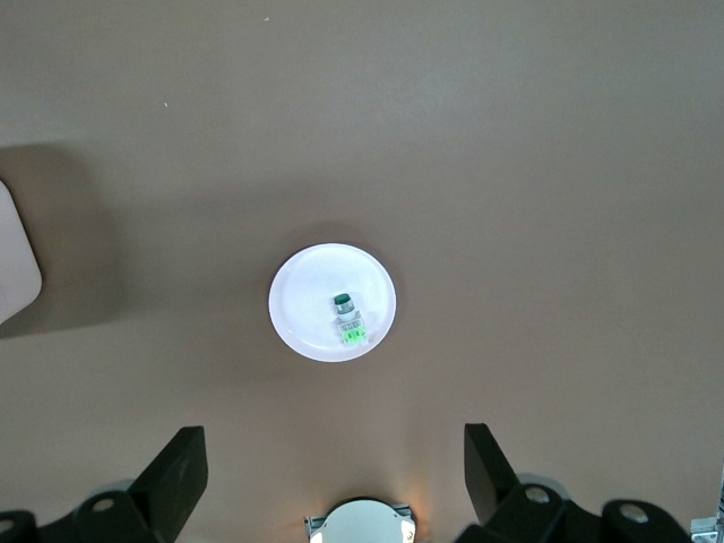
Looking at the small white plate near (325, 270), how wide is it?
18.3 centimetres, roughly.
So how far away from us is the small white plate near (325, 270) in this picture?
63.4 centimetres, roughly.
